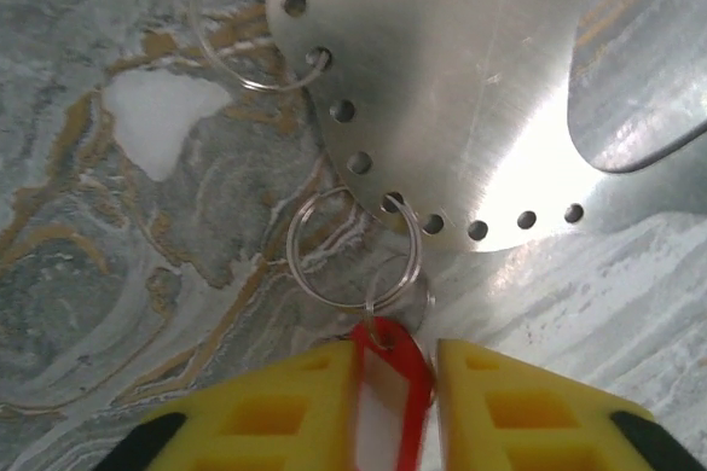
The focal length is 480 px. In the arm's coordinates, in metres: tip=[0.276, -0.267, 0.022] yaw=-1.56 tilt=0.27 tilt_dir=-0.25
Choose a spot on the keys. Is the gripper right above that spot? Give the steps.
Keys: at (389, 406)
Where the gripper would land: (395, 367)
Gap right in the picture: about -0.002 m
Gap up in the picture: about -0.005 m
Picture right, in the arm's axes = (cos(yaw), sin(yaw)) = (cos(-1.56), sin(-1.56)) = (0.011, -1.000)
Picture up, in the arm's axes = (-sin(yaw), cos(yaw)) = (1.000, 0.011)
Move = gap right * picture right + gap up * picture up = -0.002 * (0.011, -1.000) + (-0.005) * (1.000, 0.011) = (-0.005, 0.002) m
Goal = tip + move = (0.276, -0.267) + (-0.005, 0.002) = (0.271, -0.265) m
Distance to move = sqrt((-0.005)^2 + 0.002^2) = 0.005 m
Lined up (within 0.02 m)? 0.005 < 0.02, so yes
